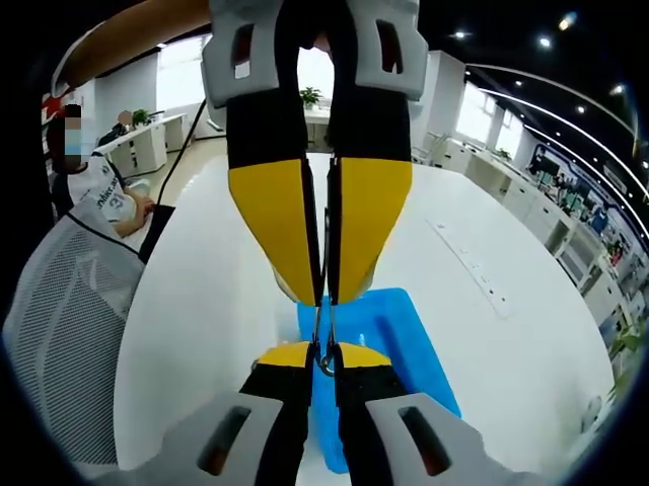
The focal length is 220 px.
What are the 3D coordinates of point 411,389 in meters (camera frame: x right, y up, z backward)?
(0.091, -0.153, -0.181)

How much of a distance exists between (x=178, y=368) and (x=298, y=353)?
0.617 feet

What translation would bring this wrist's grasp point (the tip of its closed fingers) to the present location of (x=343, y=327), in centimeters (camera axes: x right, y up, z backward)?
(1.6, -3.2, -11.3)

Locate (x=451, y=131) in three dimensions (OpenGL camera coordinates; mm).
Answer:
(2621, 2443, -3442)

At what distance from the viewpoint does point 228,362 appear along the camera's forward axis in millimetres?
188

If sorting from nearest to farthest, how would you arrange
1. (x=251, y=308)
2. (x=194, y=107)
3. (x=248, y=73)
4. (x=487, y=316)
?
(x=248, y=73) < (x=251, y=308) < (x=487, y=316) < (x=194, y=107)

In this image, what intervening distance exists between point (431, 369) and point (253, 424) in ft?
0.607

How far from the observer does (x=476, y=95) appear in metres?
2.967

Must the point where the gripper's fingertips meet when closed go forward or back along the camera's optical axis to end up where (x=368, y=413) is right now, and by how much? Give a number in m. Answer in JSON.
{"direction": "back", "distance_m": 0.075}

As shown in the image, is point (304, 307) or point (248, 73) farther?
point (304, 307)

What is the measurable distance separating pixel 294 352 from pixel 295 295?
1.56 inches

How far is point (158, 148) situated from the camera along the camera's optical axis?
231.9 centimetres

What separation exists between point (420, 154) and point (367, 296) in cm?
232.7

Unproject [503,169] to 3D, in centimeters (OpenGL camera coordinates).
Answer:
(238.5, 105.5, -201.1)

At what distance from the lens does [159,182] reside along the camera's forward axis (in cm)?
211.0

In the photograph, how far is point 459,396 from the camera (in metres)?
0.173

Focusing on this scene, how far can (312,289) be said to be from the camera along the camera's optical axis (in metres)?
0.067

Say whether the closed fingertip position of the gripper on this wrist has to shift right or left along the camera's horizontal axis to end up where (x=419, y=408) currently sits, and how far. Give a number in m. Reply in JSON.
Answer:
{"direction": "right", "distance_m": 0.026}

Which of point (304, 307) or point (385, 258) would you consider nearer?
point (304, 307)

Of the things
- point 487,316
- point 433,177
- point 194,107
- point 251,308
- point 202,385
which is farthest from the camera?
point 194,107

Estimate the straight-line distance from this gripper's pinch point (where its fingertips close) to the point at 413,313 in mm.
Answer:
119

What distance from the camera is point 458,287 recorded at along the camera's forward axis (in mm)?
314

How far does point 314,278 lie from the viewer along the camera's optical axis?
6.7cm

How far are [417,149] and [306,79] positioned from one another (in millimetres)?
2371

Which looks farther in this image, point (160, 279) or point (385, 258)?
point (385, 258)

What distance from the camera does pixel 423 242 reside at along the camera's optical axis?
39.9cm

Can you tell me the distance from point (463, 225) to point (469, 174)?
2702 millimetres
